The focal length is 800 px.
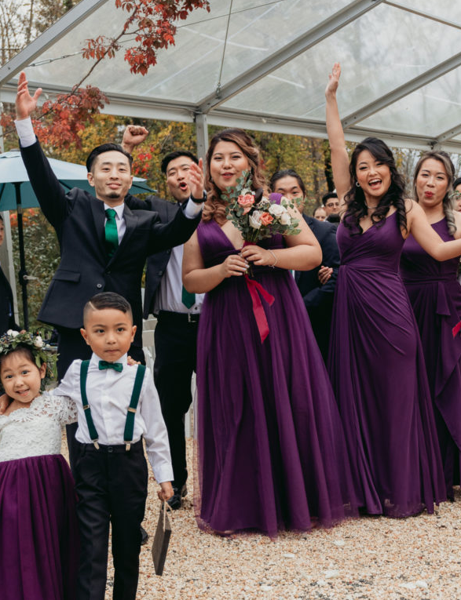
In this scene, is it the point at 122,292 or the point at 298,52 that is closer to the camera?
the point at 122,292

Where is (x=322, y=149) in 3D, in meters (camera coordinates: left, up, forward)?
(-1.99, 3.26, 17.26)

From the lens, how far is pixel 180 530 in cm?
435

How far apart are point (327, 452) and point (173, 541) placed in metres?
0.95

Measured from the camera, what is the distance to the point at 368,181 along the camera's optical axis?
4.66 metres

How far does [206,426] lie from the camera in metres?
4.42

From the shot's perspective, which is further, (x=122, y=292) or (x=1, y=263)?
(x=1, y=263)

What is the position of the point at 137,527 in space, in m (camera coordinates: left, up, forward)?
(0.35, -0.85, 2.94)

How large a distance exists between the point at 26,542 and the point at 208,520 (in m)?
1.67

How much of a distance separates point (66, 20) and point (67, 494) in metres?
5.09

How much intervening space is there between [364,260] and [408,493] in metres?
1.36

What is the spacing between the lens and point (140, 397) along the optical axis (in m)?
2.99

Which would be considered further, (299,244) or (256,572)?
(299,244)

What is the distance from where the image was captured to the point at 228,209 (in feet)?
13.7

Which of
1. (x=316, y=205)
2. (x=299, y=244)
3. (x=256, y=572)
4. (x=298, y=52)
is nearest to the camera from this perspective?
(x=256, y=572)

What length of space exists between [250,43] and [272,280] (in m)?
4.52

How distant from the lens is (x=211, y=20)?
7568 millimetres

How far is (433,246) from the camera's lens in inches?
184

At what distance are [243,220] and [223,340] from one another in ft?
2.20

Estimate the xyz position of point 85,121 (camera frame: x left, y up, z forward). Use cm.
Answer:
(140, 172, 766)

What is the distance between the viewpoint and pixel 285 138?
55.9ft

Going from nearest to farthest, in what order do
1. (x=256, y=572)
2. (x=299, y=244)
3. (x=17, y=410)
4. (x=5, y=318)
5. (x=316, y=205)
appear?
1. (x=17, y=410)
2. (x=256, y=572)
3. (x=299, y=244)
4. (x=5, y=318)
5. (x=316, y=205)

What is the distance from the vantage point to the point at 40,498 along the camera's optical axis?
289 centimetres
